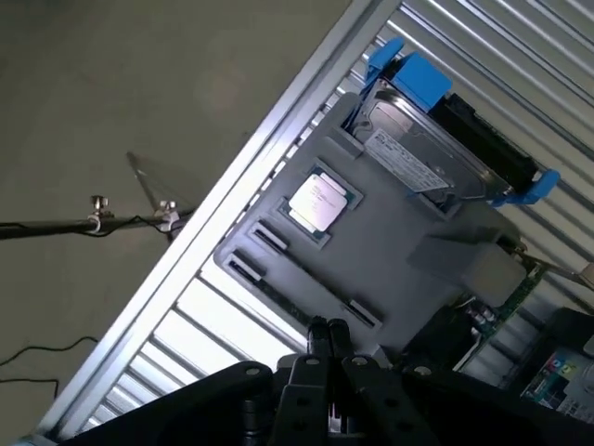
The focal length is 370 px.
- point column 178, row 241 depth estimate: 35 cm
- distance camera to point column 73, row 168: 123 cm
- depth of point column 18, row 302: 126 cm
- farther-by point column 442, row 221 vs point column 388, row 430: 24 cm
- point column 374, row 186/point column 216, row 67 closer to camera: Point column 374, row 186
